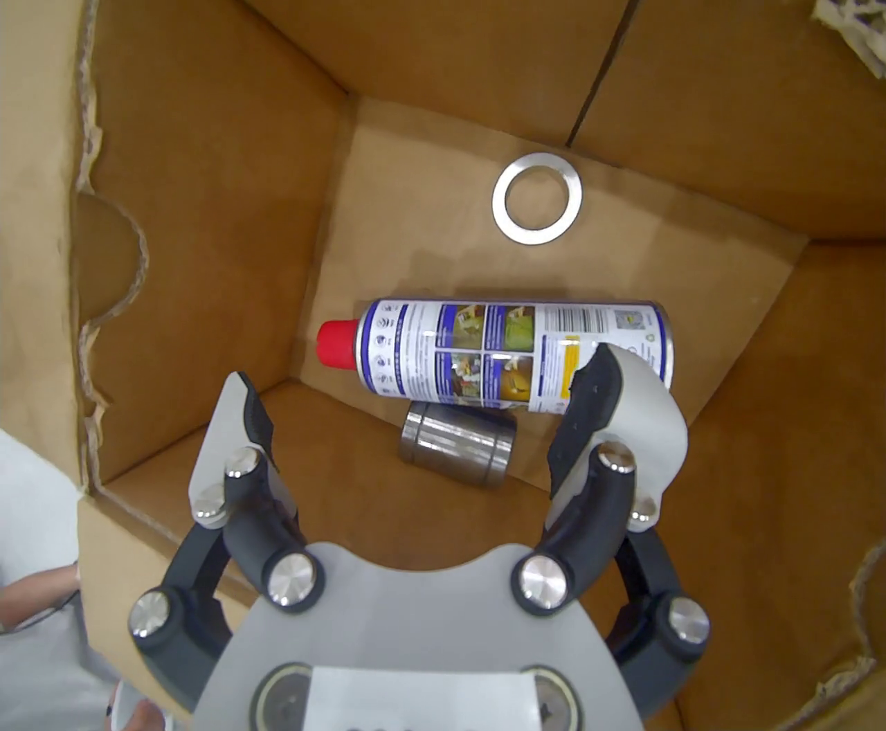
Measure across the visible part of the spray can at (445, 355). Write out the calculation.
Physical span ≈ 20.3 cm
Edges: (317, 354), (673, 358)
Apparent span = √((673 - 317)² + (358 - 354)²) = 356 px
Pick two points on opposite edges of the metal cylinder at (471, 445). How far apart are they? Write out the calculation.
Physical span ≈ 7.0 cm
Edges: (401, 434), (510, 452)
Apparent span = √((510 - 401)² + (452 - 434)²) = 110 px
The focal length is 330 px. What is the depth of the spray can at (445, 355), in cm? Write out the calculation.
Distance = focal length × physical span / apparent span = 330 × 20.3 / 356 = 18.8 cm
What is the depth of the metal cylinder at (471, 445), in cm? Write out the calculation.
Distance = focal length × physical span / apparent span = 330 × 7.0 / 110 = 21.0 cm
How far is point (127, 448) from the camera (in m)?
0.154
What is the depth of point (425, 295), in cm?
23.3
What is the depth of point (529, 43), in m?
0.103
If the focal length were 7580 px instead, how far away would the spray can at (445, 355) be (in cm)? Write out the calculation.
Distance = focal length × physical span / apparent span = 7580 × 20.3 / 356 = 432.2 cm
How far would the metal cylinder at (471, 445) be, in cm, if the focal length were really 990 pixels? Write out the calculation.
Distance = focal length × physical span / apparent span = 990 × 7.0 / 110 = 63.0 cm
